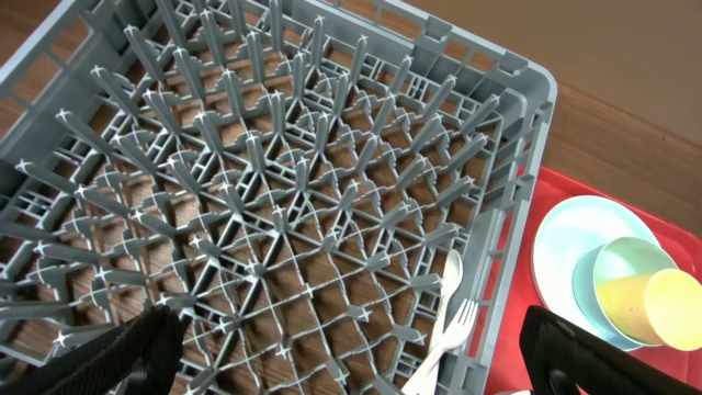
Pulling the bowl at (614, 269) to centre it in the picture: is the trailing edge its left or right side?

right

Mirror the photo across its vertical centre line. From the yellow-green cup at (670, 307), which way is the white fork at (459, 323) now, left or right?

right

